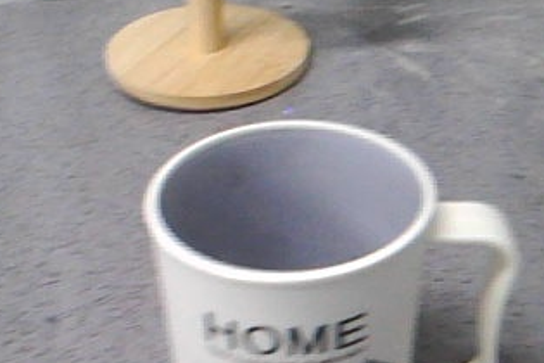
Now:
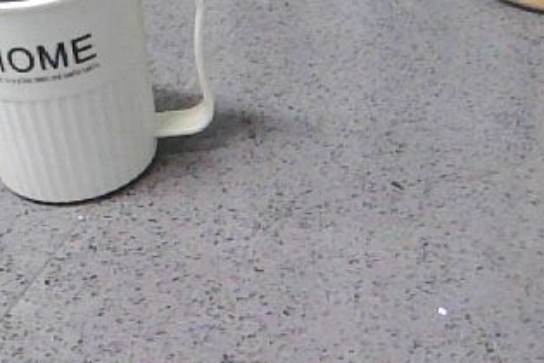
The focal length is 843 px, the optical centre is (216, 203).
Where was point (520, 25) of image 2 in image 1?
[163, 126]
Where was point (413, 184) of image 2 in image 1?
[68, 315]
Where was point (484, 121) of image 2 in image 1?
[135, 233]
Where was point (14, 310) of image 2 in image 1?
out of view
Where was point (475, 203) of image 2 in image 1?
[129, 323]
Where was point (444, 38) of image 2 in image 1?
[94, 151]
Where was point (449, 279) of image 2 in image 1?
out of view
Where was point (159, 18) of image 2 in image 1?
out of view
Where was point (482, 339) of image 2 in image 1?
out of view
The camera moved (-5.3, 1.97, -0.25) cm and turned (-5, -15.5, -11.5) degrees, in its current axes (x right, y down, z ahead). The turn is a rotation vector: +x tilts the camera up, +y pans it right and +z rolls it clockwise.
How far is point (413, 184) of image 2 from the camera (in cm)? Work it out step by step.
Same point in image 1: (68, 315)
Lens distortion: small
Without the rotation = (68, 315) rotated by (5, 15.5, 11.5) degrees = (285, 232)
Shift in x = 285 - 413 = -128 px
Pixels from centre = 285 - 216 = 69 px
Depth = (focal length * move right - pixels from centre * move ahead) / shift = (843 * (-5.3) - 69 * (-0.25)) / (-128) = (-4467.9 - (-17.25)) / (-128) = -4450.65 / (-128) = 34.8 cm
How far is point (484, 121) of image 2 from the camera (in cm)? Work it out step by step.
Same point in image 1: (135, 233)
Lens distortion: small
Without the rotation = (135, 233) rotated by (5, 15.5, 11.5) degrees = (366, 166)
Shift in x = 366 - 484 = -118 px
Pixels from centre = 366 - 216 = 150 px
Depth = (focal length * move right - pixels from centre * move ahead) / shift = (843 * (-5.3) - 150 * (-0.25)) / (-118) = (-4467.9 - (-37.5)) / (-118) = -4430.4 / (-118) = 37.5 cm
